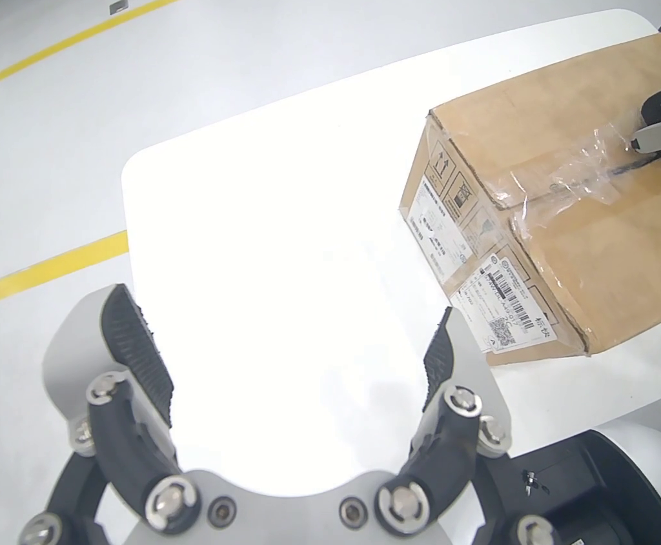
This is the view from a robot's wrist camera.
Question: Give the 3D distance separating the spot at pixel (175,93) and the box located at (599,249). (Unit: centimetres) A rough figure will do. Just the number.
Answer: 170

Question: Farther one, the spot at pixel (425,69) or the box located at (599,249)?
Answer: spot at pixel (425,69)

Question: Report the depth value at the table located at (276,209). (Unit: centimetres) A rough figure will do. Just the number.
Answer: 46

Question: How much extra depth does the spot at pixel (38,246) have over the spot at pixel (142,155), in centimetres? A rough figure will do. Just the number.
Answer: 63

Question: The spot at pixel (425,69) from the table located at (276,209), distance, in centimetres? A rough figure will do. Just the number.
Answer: 35

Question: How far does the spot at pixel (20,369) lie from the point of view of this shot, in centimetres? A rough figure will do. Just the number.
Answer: 95

